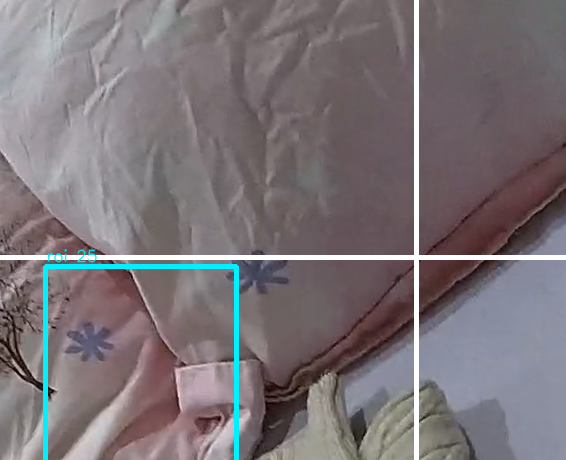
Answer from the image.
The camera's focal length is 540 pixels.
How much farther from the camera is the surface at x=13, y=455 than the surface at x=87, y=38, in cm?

Along the depth axis, the surface at x=13, y=455 lies beyond the surface at x=87, y=38 by 7.9 cm.

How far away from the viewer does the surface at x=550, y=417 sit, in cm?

The distance between the lens and the surface at x=550, y=417 is 14.7 cm.

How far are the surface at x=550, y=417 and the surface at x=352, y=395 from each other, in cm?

The surface at x=550, y=417 and the surface at x=352, y=395 sit about 11.0 cm from each other.

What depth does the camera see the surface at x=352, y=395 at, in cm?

The surface at x=352, y=395 lies at roughly 24.1 cm from the camera.

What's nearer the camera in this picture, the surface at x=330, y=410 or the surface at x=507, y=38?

Comparing the surface at x=330, y=410 and the surface at x=507, y=38, the smaller distance from the camera belongs to the surface at x=507, y=38.

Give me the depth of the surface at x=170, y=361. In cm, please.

In this image, the depth of the surface at x=170, y=361 is roughly 29.4 cm.

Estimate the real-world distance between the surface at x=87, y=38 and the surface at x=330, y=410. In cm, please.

From the surface at x=87, y=38 to the surface at x=330, y=410 it is 17.9 cm.

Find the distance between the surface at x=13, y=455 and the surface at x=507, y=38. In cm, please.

The surface at x=13, y=455 and the surface at x=507, y=38 are 33.0 cm apart.

